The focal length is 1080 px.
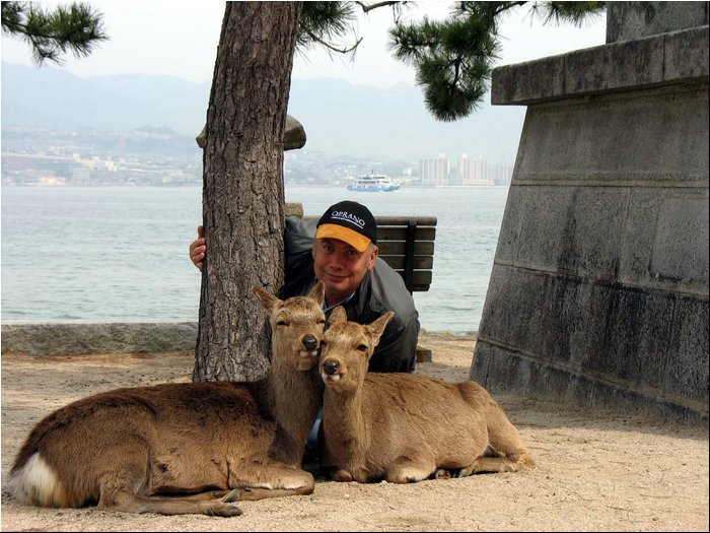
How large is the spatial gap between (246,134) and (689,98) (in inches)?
106

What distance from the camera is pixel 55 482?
4.93m

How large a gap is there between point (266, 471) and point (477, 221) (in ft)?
232

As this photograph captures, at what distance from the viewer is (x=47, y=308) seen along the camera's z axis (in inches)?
961

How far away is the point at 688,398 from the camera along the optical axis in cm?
570

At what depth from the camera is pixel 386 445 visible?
18.1 ft

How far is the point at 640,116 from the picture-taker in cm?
607

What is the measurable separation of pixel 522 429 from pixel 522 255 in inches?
60.7

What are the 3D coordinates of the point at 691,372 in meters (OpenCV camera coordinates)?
(1.75, 0.55, 5.65)

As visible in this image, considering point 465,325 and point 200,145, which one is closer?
point 200,145

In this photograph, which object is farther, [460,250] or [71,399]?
[460,250]

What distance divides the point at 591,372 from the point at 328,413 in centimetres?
201

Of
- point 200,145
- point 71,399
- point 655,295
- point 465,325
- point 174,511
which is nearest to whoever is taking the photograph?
point 174,511

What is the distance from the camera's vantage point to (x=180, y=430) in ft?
17.0

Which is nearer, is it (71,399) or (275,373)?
(275,373)

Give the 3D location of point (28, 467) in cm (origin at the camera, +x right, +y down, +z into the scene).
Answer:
(-150, 92, 498)

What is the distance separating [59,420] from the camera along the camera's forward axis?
5047 millimetres

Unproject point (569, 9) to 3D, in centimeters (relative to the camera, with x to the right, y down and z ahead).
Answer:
(240, -287, 1212)

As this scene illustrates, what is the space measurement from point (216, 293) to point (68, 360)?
3.86 m

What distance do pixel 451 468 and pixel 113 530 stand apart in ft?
6.43

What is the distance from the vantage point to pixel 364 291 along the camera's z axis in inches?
240

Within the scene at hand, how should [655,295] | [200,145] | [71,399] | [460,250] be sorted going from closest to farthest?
[655,295] → [71,399] → [200,145] → [460,250]

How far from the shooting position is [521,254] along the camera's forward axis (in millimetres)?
7699
